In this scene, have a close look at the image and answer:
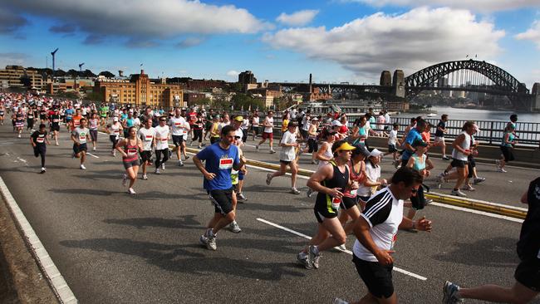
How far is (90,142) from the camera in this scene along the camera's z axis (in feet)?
71.9

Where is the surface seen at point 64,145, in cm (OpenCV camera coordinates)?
(-1079, -33, 2030)

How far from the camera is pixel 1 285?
16.1ft

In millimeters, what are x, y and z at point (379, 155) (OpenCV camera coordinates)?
(1795, 61, 6355)

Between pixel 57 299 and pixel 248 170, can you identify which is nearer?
pixel 57 299

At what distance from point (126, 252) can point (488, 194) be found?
28.7 feet

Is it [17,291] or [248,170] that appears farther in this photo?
[248,170]

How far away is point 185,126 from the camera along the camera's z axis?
580 inches

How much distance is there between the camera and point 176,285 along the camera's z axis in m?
4.87

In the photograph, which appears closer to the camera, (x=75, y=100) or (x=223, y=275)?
(x=223, y=275)

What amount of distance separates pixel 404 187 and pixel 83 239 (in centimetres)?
540

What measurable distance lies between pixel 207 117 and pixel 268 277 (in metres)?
24.2

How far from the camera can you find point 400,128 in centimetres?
2291

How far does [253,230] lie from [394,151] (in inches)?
392

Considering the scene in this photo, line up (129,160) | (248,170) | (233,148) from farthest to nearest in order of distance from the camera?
(248,170)
(129,160)
(233,148)

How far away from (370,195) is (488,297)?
285cm

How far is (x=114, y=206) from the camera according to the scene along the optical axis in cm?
859

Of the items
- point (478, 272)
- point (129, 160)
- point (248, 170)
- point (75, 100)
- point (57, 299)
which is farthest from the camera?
point (75, 100)

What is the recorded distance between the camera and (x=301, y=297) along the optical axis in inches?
179

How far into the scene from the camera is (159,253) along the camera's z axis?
588cm

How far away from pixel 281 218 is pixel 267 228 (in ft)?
2.43

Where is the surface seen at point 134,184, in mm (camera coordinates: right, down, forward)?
(-3783, 914, 10773)

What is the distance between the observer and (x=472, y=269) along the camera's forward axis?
5.39 metres
